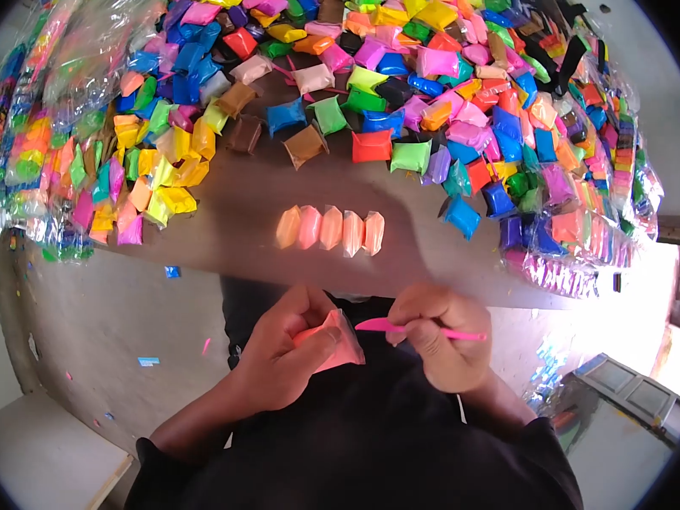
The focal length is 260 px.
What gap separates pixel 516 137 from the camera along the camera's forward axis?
31.7 centimetres

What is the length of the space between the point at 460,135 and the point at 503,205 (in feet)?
0.413

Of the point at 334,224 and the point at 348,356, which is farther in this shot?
the point at 334,224

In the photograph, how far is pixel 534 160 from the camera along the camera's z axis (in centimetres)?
33.2

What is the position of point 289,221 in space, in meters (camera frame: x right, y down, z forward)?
(-0.061, -0.041, 0.313)

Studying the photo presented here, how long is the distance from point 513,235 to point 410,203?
0.609 feet

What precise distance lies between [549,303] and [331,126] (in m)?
0.533

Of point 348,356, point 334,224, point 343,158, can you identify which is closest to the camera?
point 348,356

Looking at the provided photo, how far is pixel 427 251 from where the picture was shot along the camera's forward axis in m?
0.375

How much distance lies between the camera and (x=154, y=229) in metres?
0.348

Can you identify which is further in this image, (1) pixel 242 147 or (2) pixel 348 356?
(1) pixel 242 147

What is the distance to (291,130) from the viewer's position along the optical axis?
0.337 metres

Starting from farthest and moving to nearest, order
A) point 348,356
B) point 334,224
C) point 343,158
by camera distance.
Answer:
point 343,158
point 334,224
point 348,356

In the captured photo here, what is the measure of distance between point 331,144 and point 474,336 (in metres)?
0.300

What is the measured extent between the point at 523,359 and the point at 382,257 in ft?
4.561

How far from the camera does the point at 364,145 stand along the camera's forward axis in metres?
0.324

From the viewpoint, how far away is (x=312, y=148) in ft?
1.088

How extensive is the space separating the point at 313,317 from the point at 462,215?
0.262 metres

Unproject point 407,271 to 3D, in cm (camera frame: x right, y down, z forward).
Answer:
(10.0, 2.4, 37.7)

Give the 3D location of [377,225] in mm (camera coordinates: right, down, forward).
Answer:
(46, -36, 316)

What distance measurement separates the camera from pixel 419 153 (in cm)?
32.0

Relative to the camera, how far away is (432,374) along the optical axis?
7.61 inches

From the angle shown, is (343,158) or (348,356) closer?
(348,356)
